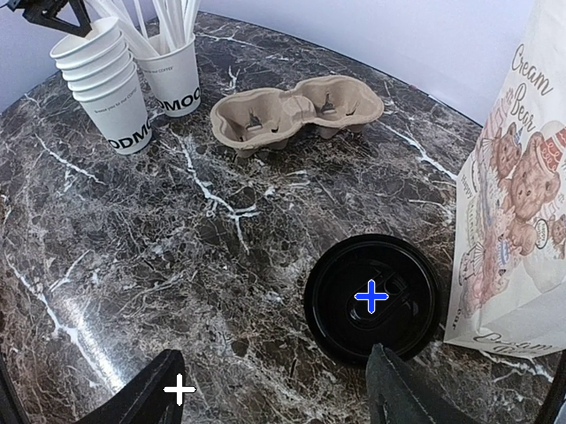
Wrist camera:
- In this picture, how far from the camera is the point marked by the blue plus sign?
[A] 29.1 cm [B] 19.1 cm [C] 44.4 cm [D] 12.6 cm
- [B] 19.1 cm
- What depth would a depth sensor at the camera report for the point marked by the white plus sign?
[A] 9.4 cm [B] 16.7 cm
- [A] 9.4 cm
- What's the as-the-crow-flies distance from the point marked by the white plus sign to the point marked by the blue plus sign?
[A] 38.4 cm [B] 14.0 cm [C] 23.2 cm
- [B] 14.0 cm
